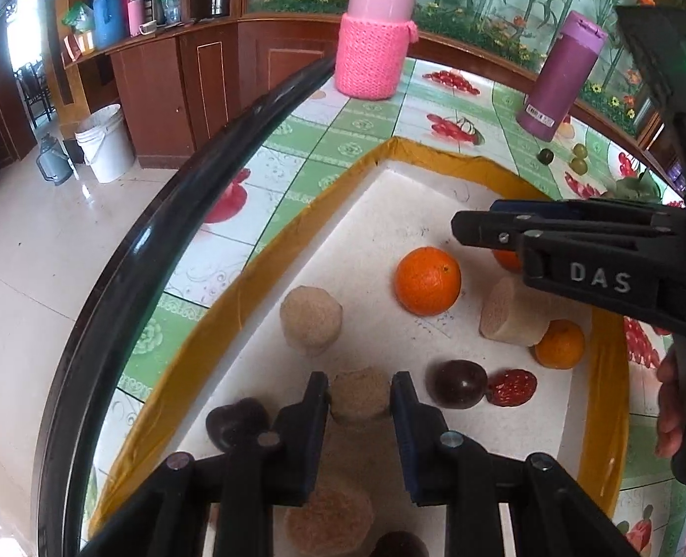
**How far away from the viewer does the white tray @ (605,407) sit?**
Approx. 4.1 inches

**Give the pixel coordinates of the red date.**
(512,386)

